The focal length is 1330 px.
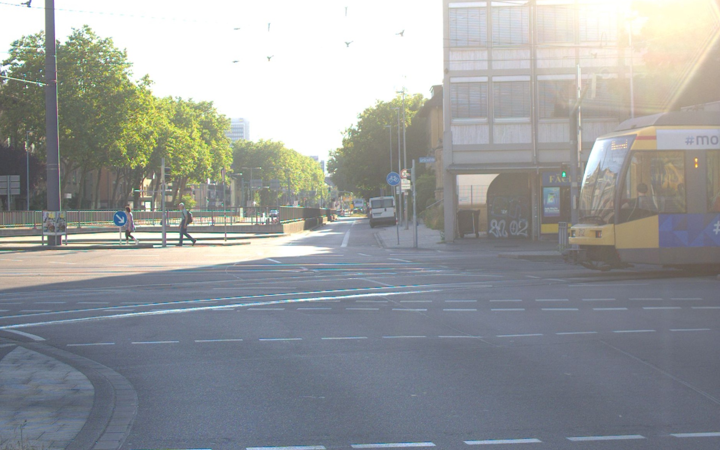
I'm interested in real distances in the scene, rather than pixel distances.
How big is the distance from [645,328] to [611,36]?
39992 mm

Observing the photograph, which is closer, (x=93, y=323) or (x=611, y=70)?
(x=93, y=323)

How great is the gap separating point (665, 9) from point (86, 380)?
134 ft

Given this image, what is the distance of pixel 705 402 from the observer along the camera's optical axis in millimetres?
10386

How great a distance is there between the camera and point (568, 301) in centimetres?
2014

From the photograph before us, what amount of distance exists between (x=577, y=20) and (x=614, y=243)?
30.2 m

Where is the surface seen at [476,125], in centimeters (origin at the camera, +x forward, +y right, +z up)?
(5518, 484, 409)

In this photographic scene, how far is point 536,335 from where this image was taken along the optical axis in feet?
51.2

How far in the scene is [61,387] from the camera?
36.3 feet

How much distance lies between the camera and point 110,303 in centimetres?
2078

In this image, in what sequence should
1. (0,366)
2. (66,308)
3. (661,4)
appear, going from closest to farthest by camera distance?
(0,366), (66,308), (661,4)

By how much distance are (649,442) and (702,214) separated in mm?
18141

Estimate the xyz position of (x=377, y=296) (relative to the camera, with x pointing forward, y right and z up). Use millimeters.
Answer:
(21534, 281, -1152)

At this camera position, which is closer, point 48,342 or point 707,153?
point 48,342

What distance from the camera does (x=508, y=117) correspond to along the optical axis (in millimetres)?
55030

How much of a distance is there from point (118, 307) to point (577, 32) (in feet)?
125

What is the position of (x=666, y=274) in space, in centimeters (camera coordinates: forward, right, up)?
(2671, 617, -99)

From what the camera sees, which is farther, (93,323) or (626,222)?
(626,222)

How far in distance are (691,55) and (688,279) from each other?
82.9 ft

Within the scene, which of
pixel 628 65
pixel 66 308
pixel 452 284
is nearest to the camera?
pixel 66 308

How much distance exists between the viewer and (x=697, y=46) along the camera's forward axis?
48238 millimetres

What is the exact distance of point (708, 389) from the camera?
11.0m

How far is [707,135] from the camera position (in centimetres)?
2611
